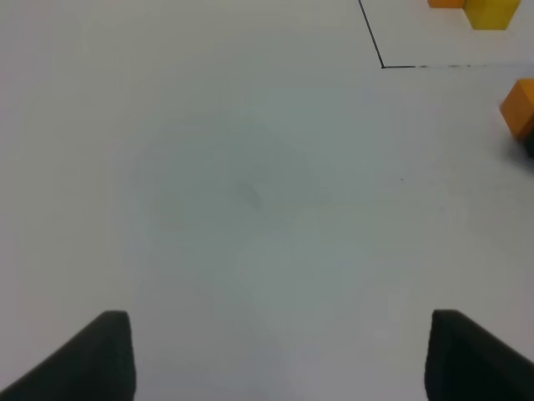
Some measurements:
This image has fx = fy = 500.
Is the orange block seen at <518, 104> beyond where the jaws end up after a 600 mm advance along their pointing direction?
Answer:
No
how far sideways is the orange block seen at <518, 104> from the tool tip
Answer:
225 mm right
